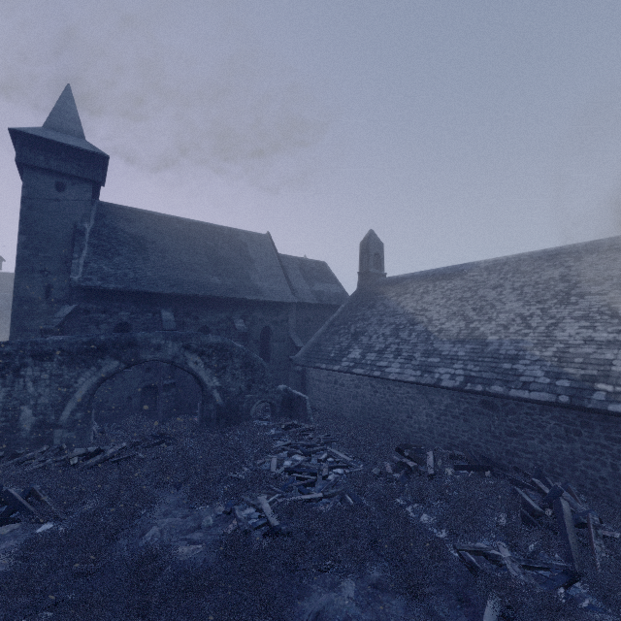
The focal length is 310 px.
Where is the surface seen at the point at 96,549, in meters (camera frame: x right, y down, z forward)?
(-4.47, 5.00, 6.49)

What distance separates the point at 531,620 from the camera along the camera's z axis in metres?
4.88

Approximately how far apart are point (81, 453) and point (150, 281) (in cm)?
970

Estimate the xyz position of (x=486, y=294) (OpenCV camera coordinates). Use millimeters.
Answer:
(8632, -785, 15219)

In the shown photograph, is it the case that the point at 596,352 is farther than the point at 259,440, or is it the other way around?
the point at 259,440

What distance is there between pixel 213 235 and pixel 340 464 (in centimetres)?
1861

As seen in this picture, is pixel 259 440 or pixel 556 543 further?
pixel 259 440

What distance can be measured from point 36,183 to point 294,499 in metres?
20.8

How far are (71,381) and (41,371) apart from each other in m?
1.04

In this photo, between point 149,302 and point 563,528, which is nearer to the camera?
point 563,528

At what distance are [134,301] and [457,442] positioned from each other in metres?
17.2

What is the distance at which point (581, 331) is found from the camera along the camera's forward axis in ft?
35.0

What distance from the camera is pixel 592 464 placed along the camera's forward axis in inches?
344

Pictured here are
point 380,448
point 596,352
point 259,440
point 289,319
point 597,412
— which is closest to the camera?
point 597,412

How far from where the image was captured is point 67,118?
18.9 m

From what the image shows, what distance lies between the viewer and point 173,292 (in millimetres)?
17781

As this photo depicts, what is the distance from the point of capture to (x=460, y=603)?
5.65 metres

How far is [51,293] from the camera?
17016mm

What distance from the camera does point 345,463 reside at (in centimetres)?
1134

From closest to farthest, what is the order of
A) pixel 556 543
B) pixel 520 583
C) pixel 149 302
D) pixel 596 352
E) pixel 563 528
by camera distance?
pixel 520 583 < pixel 556 543 < pixel 563 528 < pixel 596 352 < pixel 149 302

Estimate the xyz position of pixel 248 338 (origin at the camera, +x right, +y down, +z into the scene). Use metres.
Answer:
(-4.16, 1.87, 20.97)

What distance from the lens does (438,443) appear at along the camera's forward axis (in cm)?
1253

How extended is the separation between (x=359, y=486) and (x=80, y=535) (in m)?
6.94
